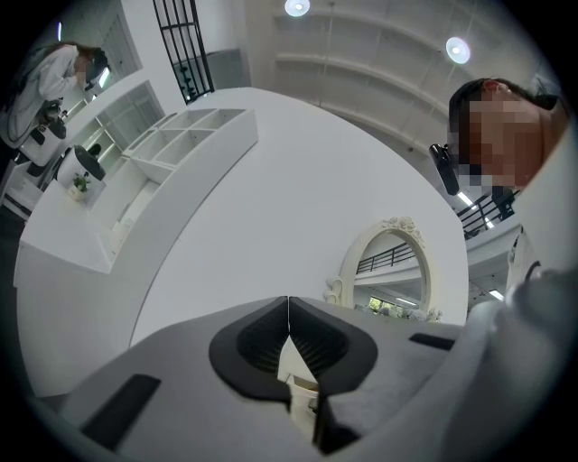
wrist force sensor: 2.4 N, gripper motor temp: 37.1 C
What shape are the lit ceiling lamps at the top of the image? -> Round
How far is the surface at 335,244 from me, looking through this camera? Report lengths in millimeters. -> Somewhere near 607 millimetres.
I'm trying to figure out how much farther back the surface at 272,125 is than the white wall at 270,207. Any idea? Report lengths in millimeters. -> It's 355 millimetres deeper.
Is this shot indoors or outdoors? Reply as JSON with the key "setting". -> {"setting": "indoors"}
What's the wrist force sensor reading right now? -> The wrist force sensor reads 2.4 N.
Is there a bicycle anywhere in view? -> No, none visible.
